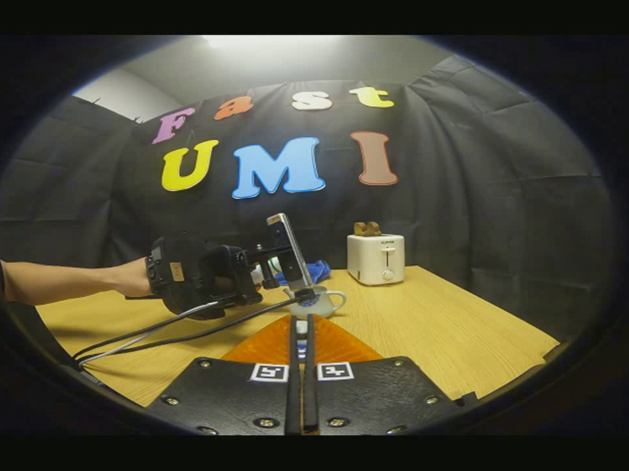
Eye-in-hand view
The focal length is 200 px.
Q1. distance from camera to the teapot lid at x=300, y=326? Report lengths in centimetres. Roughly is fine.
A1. 12

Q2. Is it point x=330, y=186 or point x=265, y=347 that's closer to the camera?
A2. point x=265, y=347

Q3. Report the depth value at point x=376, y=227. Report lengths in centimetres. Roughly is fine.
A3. 59

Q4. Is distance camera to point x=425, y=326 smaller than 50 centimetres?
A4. yes

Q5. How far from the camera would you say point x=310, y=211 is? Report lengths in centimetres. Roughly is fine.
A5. 73

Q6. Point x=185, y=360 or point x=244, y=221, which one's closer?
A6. point x=185, y=360

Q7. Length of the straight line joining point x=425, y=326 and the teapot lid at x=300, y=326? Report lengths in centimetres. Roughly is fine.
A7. 27

